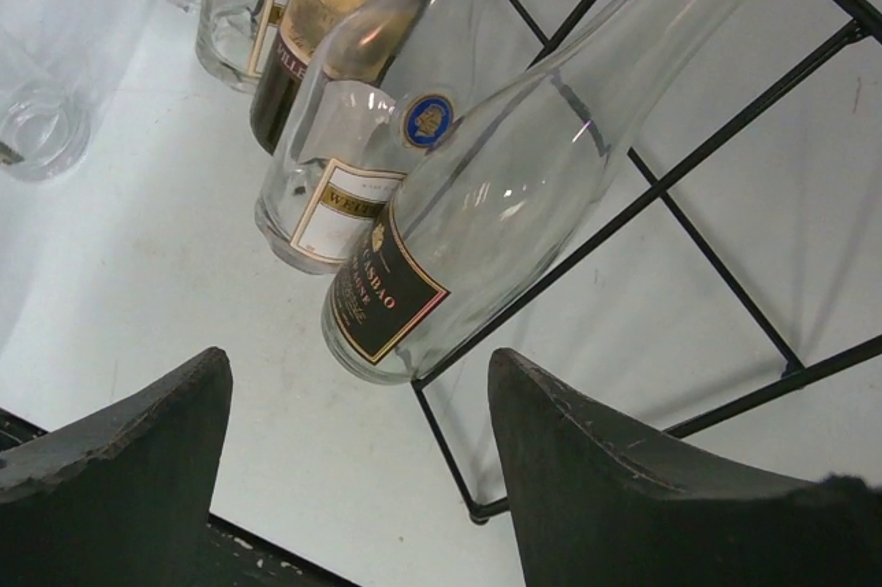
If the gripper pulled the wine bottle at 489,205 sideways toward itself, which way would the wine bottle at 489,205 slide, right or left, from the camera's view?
left
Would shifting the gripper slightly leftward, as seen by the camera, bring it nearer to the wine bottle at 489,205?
no
